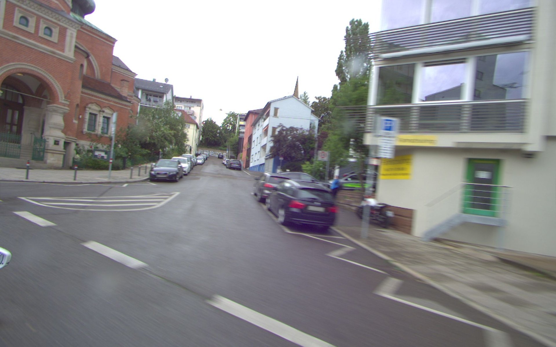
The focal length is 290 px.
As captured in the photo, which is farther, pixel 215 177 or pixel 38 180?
pixel 215 177

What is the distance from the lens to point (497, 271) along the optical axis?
6469 millimetres

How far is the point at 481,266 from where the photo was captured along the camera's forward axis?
22.4 feet

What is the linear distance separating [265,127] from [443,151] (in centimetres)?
3598

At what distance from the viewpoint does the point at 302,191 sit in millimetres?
9373

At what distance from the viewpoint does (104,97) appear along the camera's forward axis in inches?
1047

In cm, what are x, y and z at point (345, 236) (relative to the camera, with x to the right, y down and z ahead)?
(205, 165, 882)

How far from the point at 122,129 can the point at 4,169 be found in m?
9.13

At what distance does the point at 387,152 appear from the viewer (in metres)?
8.78

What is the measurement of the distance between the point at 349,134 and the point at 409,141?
5784mm

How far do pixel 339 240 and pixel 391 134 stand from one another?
3555 millimetres

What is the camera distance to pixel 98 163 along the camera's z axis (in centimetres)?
2148

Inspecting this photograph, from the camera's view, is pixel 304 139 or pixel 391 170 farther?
pixel 304 139

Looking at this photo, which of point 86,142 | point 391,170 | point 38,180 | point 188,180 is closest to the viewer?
point 391,170

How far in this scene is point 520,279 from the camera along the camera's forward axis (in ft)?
19.5

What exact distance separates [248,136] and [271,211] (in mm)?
56679

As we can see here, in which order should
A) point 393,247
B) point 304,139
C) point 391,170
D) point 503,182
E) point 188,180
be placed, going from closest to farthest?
point 393,247 → point 503,182 → point 391,170 → point 188,180 → point 304,139

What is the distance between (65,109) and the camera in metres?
20.5

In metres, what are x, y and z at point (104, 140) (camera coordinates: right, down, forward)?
(-16.48, -3.68, 26.93)

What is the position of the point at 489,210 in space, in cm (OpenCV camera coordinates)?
(697, 92, 948)

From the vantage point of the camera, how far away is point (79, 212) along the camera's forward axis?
23.4 ft

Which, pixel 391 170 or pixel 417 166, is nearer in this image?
pixel 417 166

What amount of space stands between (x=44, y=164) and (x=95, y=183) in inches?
347
